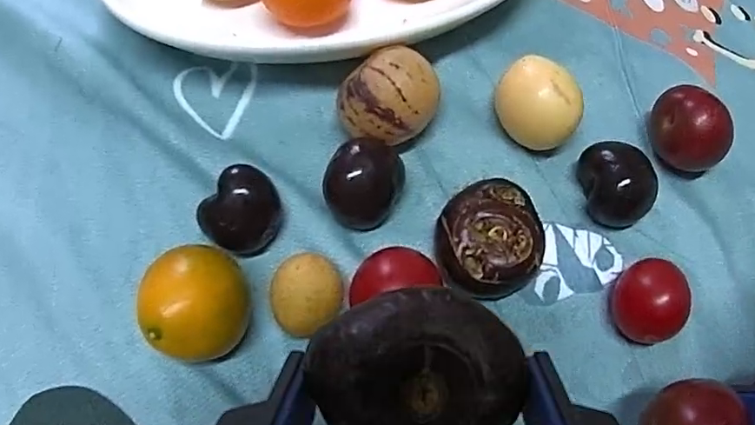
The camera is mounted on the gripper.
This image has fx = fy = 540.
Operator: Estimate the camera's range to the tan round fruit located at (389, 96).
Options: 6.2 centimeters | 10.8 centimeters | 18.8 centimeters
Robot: 18.8 centimeters
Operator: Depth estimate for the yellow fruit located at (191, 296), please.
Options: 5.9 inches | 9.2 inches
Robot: 5.9 inches
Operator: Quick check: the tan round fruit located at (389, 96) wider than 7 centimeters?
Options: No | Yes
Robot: No
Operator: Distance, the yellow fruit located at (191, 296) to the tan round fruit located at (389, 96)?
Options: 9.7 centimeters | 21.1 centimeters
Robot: 9.7 centimeters
